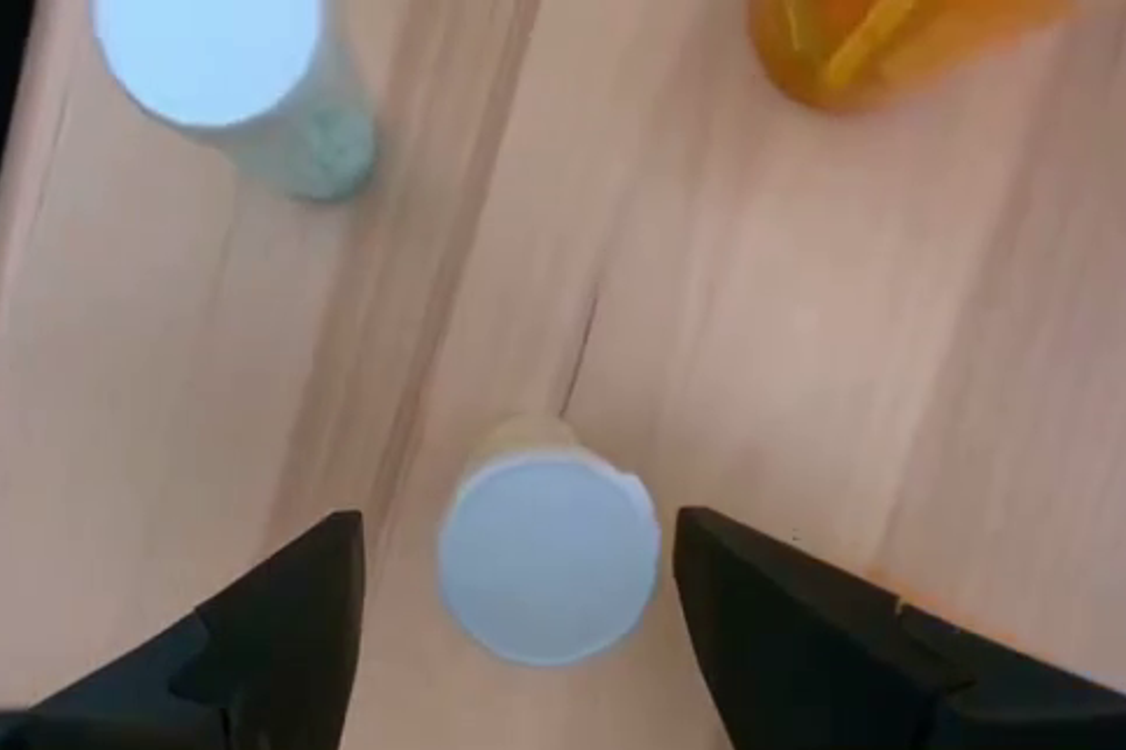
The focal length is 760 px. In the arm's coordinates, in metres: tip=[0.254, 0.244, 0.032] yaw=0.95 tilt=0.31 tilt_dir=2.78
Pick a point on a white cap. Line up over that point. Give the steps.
White cap: pixel (546, 543)
Spot straight below the gripper: (527, 550)
Offset right in the picture ≈ 0.002 m
Offset up in the picture ≈ 0.006 m
Picture right, in the arm's axes = (cos(yaw), sin(yaw)) = (cos(0.95), sin(0.95)) = (0.582, 0.813)
Picture up, in the arm's axes = (-sin(yaw), cos(yaw)) = (-0.813, 0.582)
Move = offset right × picture right + offset up × picture up = 0.002 × (0.582, 0.813) + 0.006 × (-0.813, 0.582) = (-0.004, 0.005) m
New position = tip + move = (0.254, 0.244) + (-0.004, 0.005) = (0.250, 0.249) m
Length of the move = √((-0.004)² + 0.005²) = 0.006 m
Lined up already (within 0.02 m)? 0.006 < 0.02, so yes
